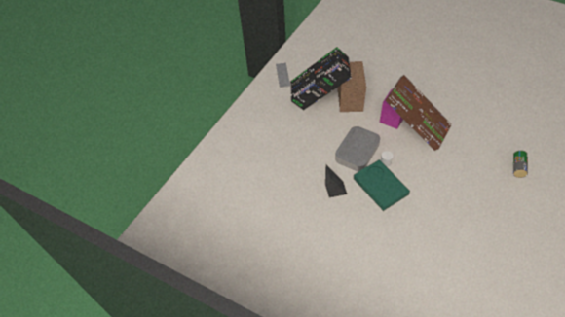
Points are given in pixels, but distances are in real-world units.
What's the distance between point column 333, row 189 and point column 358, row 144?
171 mm
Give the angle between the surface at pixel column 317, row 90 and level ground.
89 degrees
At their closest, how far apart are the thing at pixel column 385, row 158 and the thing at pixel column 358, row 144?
23 mm
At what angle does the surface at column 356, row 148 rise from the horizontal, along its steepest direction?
0 degrees
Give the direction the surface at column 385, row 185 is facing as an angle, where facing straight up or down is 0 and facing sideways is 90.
0 degrees
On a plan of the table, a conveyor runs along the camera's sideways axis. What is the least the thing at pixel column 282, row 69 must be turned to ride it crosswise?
3 degrees
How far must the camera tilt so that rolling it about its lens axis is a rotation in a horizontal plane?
39 degrees
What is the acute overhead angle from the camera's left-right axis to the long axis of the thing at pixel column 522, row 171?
75 degrees
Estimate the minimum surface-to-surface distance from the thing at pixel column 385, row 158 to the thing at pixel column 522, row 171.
291 mm
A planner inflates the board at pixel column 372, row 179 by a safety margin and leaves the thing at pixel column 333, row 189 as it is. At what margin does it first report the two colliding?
24 mm
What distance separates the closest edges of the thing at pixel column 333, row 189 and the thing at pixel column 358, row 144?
41 mm
